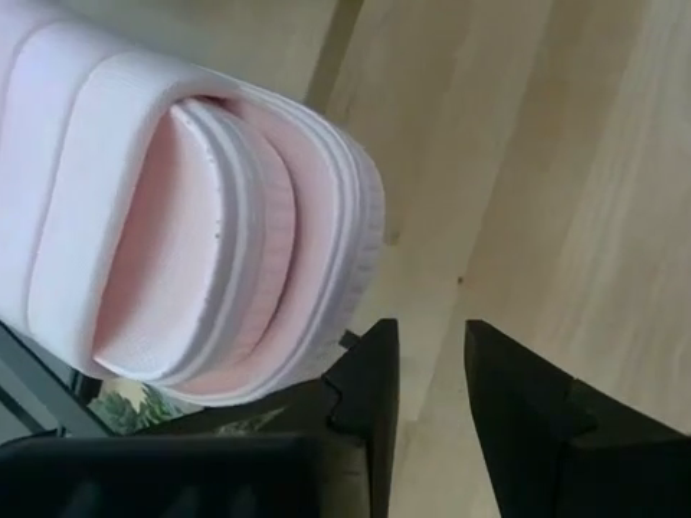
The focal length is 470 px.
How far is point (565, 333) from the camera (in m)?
0.24
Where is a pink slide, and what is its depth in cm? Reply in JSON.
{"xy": [156, 202], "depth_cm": 10.7}
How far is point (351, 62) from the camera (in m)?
0.32
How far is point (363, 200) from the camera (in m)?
0.11
